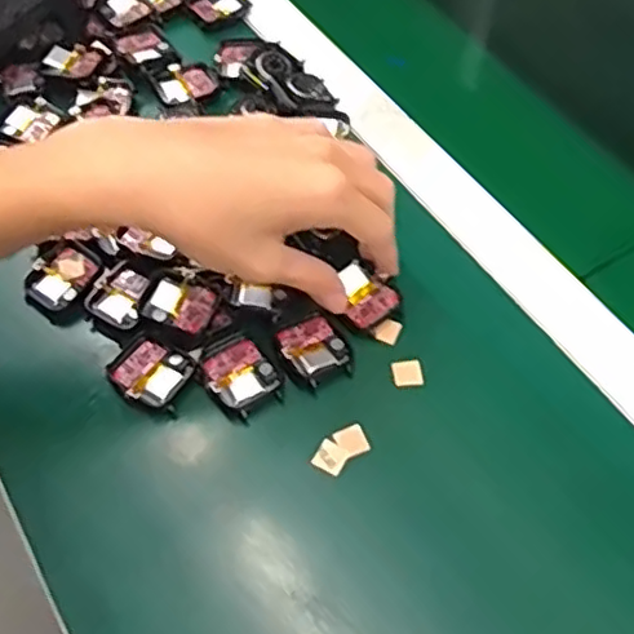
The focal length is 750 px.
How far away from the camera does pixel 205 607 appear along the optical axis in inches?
13.82

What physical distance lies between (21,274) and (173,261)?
0.315 feet

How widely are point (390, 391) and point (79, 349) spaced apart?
180mm

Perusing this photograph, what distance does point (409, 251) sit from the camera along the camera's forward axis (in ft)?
1.52

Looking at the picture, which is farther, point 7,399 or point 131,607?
point 7,399

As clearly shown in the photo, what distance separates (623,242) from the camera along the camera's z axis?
90.3 cm

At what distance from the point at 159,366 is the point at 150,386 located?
0.046ft

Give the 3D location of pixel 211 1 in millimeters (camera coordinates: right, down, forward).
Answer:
(-83, -246, 590)

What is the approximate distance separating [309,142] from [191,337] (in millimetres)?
127

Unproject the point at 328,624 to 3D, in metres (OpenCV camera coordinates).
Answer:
(0.005, 0.143, 0.343)

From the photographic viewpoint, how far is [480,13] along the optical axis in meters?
1.04

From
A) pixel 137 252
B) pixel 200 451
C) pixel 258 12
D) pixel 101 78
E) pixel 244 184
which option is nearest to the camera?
pixel 244 184

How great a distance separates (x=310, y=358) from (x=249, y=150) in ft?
0.39

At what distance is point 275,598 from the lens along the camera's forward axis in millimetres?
349

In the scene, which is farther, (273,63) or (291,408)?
(273,63)

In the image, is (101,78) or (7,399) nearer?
(7,399)

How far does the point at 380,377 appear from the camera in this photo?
16.28 inches

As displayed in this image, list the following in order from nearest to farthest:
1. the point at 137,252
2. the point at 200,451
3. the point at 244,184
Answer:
1. the point at 244,184
2. the point at 200,451
3. the point at 137,252

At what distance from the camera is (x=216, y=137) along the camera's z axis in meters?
0.36

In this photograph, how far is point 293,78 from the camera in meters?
0.53

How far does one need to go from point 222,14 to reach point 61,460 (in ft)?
1.22

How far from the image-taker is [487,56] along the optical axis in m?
1.07

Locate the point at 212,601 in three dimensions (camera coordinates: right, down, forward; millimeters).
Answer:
(-50, 136, 352)
